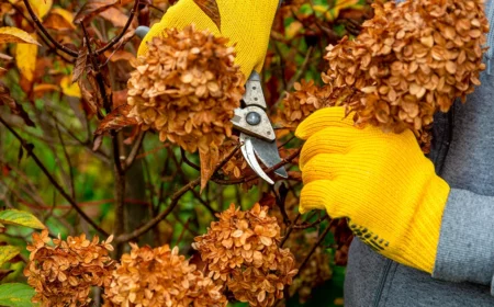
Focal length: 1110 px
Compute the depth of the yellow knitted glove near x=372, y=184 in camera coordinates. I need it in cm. 84cm
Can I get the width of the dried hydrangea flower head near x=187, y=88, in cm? 9cm
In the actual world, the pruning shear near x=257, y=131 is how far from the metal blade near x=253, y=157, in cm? 2cm
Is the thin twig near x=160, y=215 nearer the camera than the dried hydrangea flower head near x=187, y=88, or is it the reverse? The dried hydrangea flower head
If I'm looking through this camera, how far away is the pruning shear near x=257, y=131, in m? 0.92m
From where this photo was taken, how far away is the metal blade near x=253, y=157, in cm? 91cm
